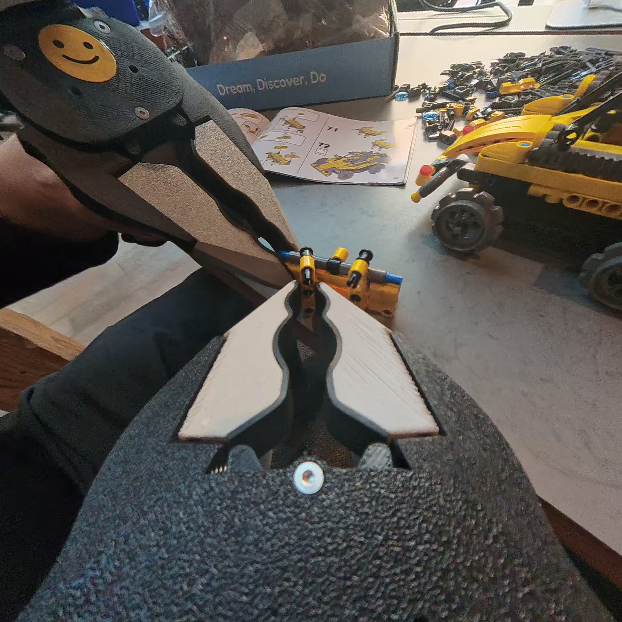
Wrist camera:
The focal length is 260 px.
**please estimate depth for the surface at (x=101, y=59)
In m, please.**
0.117m

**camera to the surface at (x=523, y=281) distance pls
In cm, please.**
15.3cm

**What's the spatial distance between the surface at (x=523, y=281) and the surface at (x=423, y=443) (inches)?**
5.6in

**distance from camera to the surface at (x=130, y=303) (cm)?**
116.4cm

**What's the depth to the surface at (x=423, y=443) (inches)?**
2.4in

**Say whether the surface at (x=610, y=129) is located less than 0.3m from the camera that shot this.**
Yes

